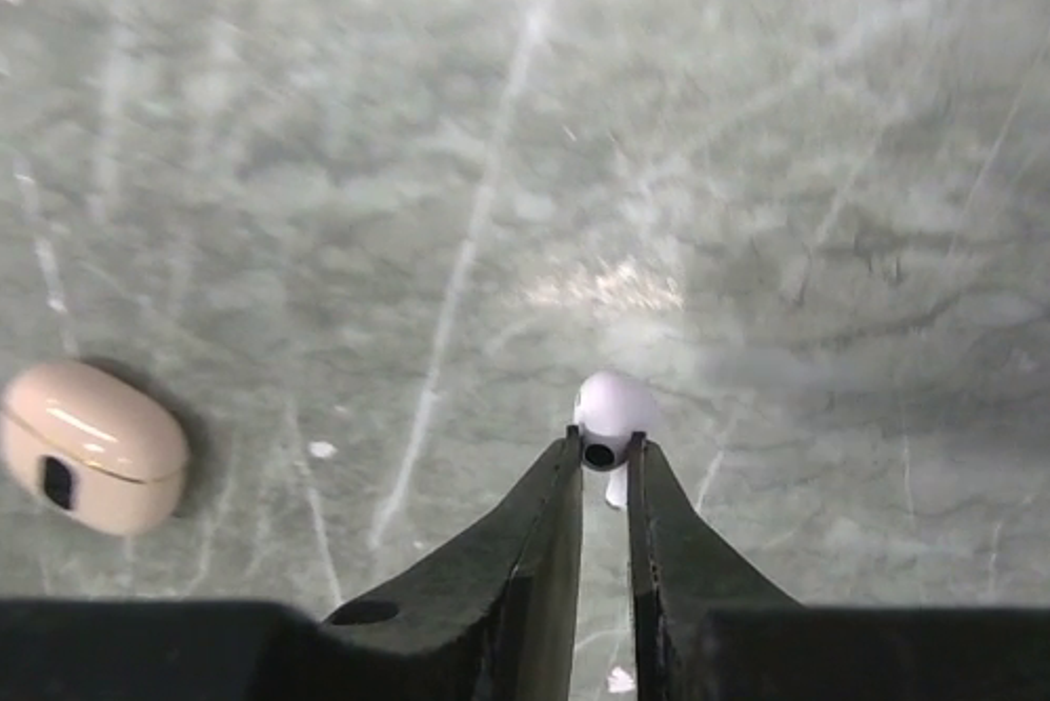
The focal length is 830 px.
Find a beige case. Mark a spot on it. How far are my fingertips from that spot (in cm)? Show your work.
Where the fingertips would meet: at (604, 458), depth ~ 14.9 cm
Beige case: at (93, 445), depth ~ 22.6 cm
Ahead = object depth - fingertip depth = 22.6 - 14.9 = 7.7 cm
Right of the fingertips ~ -14.4 cm
Down from the fingertips ~ 0.6 cm
Total distance = sqrt(ahead**2 + right**2 + down**2) = sqrt(7.7**2 + (-14.4)**2 + 0.6**2) = 16.3 cm
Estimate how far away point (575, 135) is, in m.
0.18
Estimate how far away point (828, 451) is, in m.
0.19
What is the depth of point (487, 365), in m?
0.21
